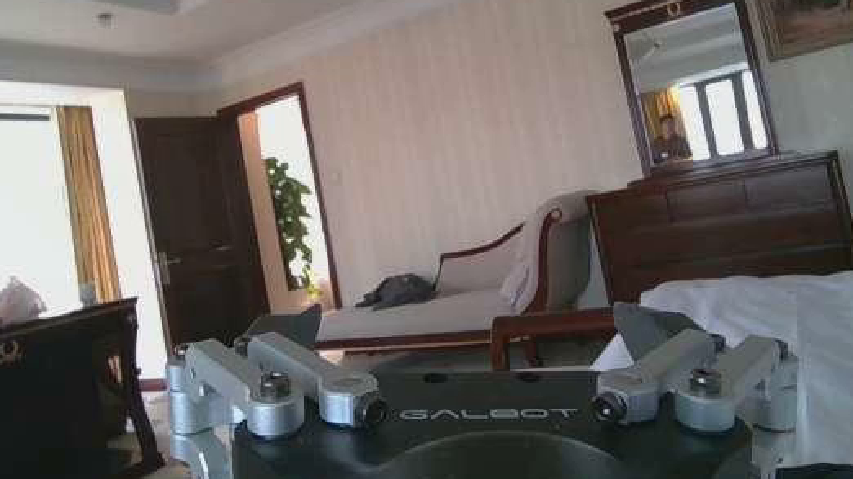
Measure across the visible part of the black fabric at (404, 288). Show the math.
True span: about 45.1 cm
Edge pixels: (365, 296), (431, 284)
Apparent span = sqrt((431 - 365)^2 + (296 - 284)^2) = 67 px
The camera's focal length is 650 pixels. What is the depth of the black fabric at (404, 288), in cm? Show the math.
Depth = focal length * true span / apparent span = 650 * 45.1 / 67 = 437.5 cm
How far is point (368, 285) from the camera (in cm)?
463.6
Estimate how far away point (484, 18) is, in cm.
412.0
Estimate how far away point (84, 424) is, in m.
3.05
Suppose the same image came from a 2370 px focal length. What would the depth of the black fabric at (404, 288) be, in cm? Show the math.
Depth = focal length * true span / apparent span = 2370 * 45.1 / 67 = 1595.3 cm
